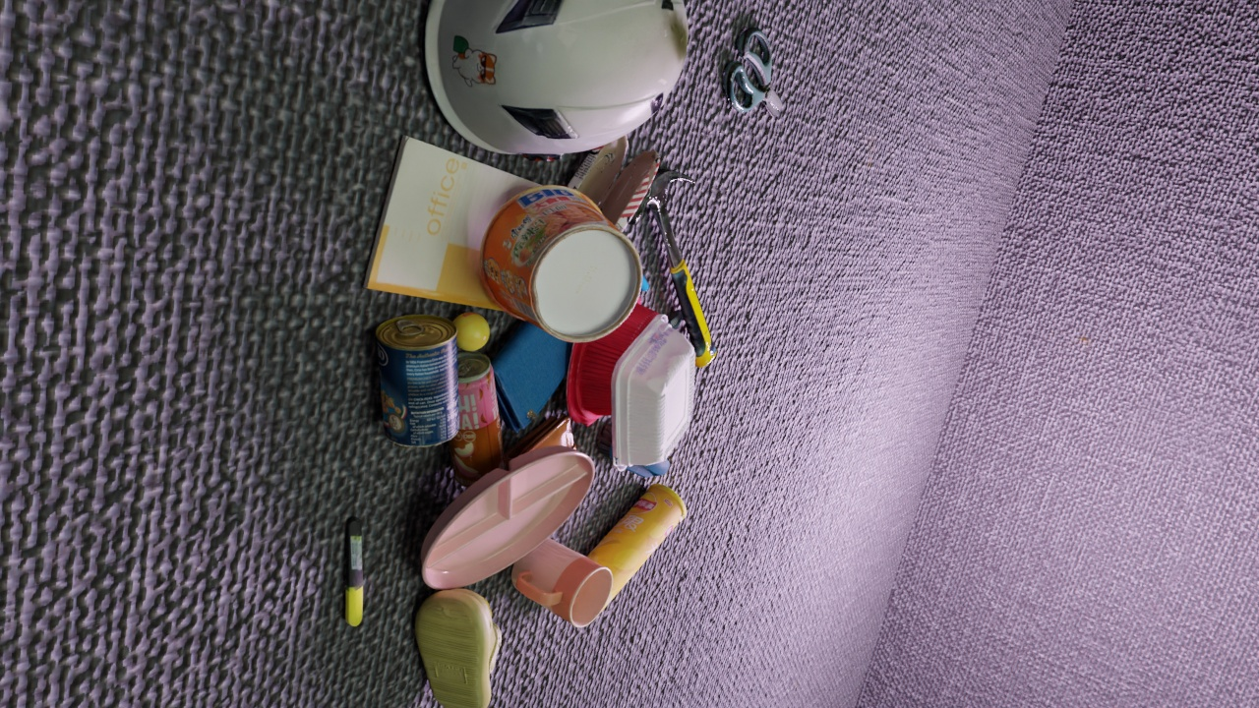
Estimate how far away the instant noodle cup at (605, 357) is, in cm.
113.6
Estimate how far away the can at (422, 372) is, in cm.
87.4
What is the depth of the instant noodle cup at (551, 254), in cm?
91.3
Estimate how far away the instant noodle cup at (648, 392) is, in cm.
110.0
